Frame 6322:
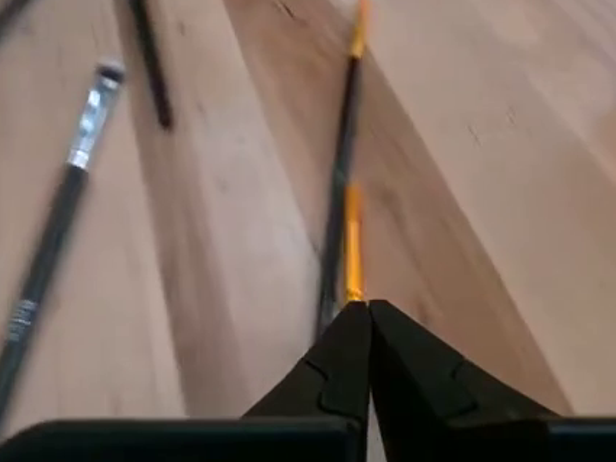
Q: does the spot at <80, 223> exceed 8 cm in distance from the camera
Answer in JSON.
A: {"value": true}
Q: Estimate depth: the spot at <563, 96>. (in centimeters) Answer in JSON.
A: {"value_cm": 14.7}
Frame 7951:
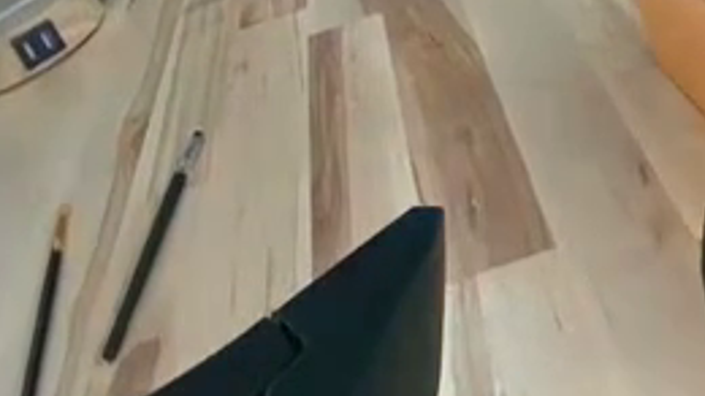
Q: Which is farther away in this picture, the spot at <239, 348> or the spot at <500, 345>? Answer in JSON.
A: {"value": "spot at <500, 345>"}
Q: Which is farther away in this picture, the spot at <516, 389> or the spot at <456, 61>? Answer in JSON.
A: {"value": "spot at <456, 61>"}
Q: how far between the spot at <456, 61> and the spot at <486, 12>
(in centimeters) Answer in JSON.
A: {"value_cm": 4.6}
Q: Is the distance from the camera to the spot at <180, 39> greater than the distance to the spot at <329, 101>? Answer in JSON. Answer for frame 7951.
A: {"value": true}
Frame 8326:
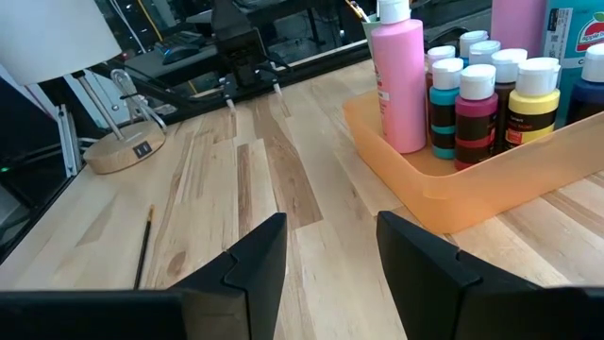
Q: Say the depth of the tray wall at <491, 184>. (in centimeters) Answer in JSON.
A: {"value_cm": 22.5}
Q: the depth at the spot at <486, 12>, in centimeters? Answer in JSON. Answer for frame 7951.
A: {"value_cm": 44.8}
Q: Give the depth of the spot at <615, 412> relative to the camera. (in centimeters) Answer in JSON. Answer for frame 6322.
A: {"value_cm": 10.3}
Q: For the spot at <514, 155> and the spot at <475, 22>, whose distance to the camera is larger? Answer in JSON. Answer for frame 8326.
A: {"value": "spot at <475, 22>"}
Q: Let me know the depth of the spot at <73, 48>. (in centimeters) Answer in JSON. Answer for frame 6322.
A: {"value_cm": 19.3}
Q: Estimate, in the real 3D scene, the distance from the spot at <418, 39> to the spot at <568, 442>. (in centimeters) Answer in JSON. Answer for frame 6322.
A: {"value_cm": 16.1}
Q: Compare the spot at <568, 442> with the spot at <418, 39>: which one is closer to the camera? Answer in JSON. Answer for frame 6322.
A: {"value": "spot at <568, 442>"}
